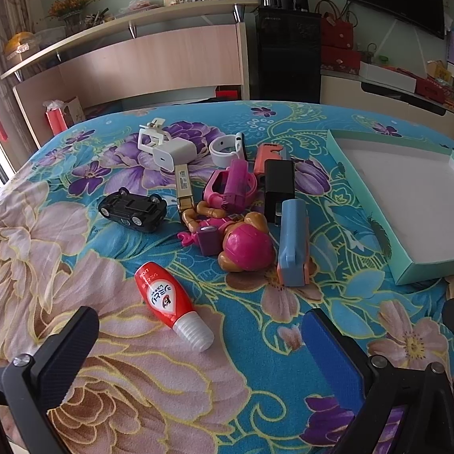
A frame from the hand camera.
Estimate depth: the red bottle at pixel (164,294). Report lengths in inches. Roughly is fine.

6 inches

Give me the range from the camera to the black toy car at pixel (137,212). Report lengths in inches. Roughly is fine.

9 inches

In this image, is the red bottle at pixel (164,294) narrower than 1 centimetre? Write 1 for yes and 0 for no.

0

